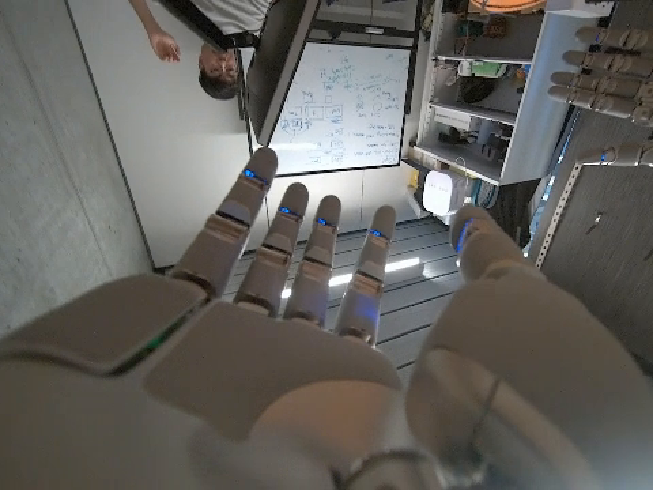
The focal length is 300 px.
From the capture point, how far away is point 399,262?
7.516ft

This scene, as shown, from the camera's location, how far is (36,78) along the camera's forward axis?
127.9 cm

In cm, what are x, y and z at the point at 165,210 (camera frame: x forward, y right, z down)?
(228.6, -112.4, -22.5)

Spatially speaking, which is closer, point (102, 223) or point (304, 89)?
point (102, 223)

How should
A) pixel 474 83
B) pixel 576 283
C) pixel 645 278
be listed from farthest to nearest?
pixel 474 83 > pixel 576 283 > pixel 645 278

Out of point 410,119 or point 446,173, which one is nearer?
point 446,173

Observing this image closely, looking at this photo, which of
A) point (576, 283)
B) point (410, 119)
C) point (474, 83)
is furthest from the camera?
point (410, 119)

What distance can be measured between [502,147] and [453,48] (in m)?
0.828

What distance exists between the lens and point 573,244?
190.9cm

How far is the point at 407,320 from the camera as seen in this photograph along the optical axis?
196.1cm

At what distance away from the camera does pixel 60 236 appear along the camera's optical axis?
1213 millimetres

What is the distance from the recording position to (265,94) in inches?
28.04

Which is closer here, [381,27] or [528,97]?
[528,97]

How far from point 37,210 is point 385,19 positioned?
2094 millimetres

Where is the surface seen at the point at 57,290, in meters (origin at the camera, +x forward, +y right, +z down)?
(1.124, -0.897, 0.144)

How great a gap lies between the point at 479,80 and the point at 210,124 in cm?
194.6

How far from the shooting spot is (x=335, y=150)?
2210 millimetres

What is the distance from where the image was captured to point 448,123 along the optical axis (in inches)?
89.07

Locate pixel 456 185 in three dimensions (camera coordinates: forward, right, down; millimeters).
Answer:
(2071, 937, -391)

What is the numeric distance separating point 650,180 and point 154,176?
3068 mm

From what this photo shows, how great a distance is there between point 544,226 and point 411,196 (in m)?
1.110

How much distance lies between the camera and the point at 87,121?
1.703 metres

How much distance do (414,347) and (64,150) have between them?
1.909 metres
